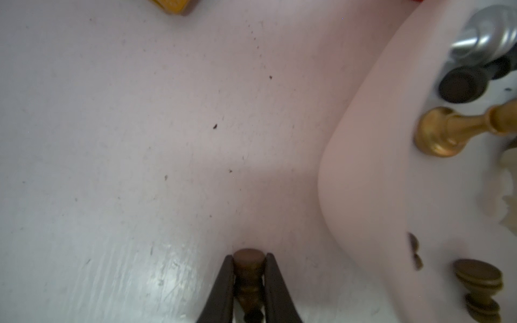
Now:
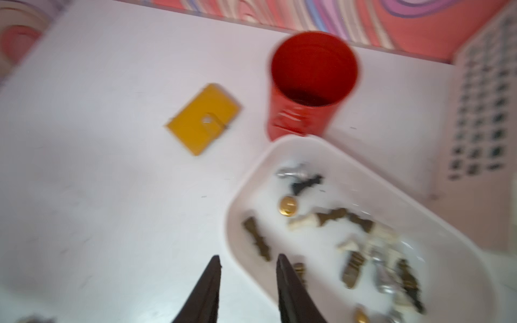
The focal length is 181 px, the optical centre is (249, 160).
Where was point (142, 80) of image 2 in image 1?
out of view
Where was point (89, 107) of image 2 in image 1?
out of view
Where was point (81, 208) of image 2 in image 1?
out of view
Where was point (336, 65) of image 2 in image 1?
out of view
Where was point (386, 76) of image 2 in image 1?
out of view
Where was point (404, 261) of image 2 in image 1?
out of view
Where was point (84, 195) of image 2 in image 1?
out of view
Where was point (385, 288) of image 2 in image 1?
out of view
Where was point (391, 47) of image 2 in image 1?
out of view
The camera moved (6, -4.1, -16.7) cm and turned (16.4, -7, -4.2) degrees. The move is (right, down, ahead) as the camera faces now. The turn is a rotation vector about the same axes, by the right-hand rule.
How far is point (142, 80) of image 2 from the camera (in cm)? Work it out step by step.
In image 1: out of view, so can't triangulate
Depth by eye: about 35.8 cm
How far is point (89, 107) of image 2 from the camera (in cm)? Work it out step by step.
In image 1: out of view, so can't triangulate
Depth by eye: about 34.8 cm
